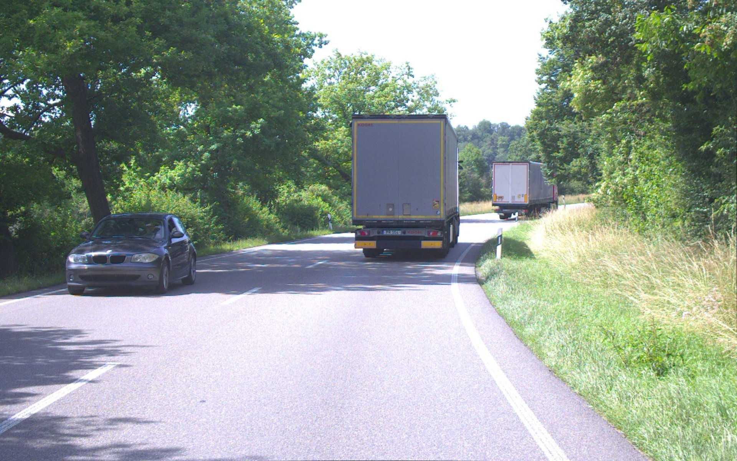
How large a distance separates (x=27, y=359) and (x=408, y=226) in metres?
25.7

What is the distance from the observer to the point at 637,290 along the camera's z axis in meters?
22.0

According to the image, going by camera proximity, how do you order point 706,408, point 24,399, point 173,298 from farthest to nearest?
point 173,298, point 24,399, point 706,408

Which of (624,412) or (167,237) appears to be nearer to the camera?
(624,412)

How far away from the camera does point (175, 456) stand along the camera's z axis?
26.8 feet

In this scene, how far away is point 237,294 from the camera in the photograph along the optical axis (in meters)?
22.6

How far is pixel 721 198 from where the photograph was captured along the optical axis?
27566 mm

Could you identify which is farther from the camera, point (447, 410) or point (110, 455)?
point (447, 410)

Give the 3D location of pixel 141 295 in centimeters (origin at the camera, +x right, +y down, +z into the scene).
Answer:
(-385, 118, 2252)

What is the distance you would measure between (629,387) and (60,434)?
172 inches

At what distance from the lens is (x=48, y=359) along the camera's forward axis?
13.2 meters

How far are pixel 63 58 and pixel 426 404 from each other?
51.2 ft

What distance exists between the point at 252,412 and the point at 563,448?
2486mm

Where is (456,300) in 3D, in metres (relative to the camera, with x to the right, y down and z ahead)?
(1.48, 1.21, 21.51)

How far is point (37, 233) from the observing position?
100ft

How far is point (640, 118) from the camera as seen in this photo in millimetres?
39148

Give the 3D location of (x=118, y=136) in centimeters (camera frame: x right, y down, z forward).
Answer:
(-733, -262, 3888)

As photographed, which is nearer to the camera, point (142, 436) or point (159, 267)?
point (142, 436)

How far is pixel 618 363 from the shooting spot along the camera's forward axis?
1121 cm

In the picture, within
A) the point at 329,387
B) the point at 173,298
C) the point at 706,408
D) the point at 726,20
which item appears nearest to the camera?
the point at 706,408

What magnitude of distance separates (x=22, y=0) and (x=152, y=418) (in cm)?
1847

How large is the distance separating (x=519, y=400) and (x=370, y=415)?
1494 millimetres

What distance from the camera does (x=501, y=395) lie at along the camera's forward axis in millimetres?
10826
